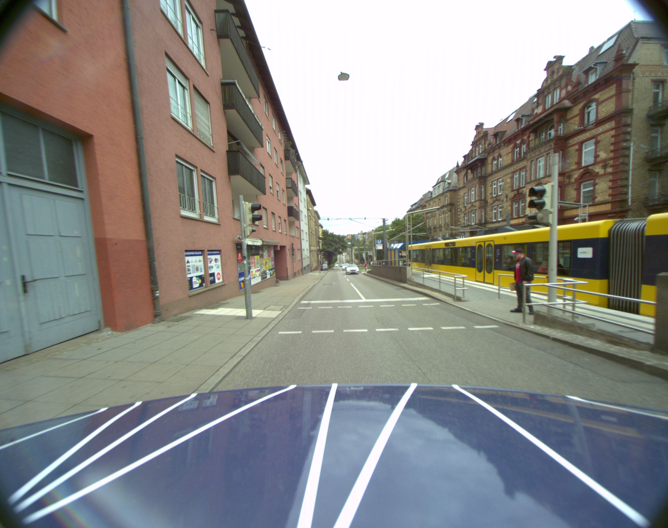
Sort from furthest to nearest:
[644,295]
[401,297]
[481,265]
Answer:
1. [481,265]
2. [401,297]
3. [644,295]

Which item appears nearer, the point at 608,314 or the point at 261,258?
the point at 608,314

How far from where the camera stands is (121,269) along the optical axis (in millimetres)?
4857

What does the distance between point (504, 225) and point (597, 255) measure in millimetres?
31166

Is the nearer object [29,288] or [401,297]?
[29,288]

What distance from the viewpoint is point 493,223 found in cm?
3552

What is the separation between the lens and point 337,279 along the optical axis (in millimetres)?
25086

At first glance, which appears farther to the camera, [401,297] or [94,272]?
[401,297]

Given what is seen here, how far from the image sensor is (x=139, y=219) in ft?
17.6

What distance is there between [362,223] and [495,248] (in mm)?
12015

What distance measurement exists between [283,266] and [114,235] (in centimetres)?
1711

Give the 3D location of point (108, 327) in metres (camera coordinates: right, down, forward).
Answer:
(-4.44, 1.18, 4.59)

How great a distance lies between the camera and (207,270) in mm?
8294

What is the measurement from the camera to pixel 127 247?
16.5 ft

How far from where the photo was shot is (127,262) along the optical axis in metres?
5.03

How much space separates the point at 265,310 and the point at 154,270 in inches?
137

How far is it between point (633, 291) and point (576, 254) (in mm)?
1701

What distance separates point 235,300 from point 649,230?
12.8 meters

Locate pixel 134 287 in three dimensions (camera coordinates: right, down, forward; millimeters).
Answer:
(-4405, 463, 5149)

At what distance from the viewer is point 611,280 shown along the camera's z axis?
21.9 ft

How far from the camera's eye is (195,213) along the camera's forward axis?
7759mm

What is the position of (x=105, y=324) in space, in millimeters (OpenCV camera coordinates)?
(-4497, 1124, 4588)

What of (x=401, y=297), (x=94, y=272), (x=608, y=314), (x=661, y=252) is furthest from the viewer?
(x=401, y=297)
